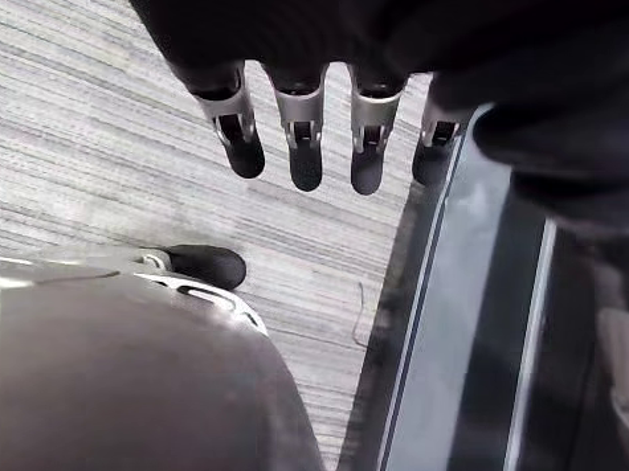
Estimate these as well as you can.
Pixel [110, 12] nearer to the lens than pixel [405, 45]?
no
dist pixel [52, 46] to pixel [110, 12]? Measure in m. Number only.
0.086
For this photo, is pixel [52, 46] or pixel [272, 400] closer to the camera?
pixel [272, 400]
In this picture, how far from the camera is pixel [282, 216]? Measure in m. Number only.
0.627
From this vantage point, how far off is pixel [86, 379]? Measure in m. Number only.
0.104
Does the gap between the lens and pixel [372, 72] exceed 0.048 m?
yes
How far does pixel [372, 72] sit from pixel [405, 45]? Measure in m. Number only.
0.027
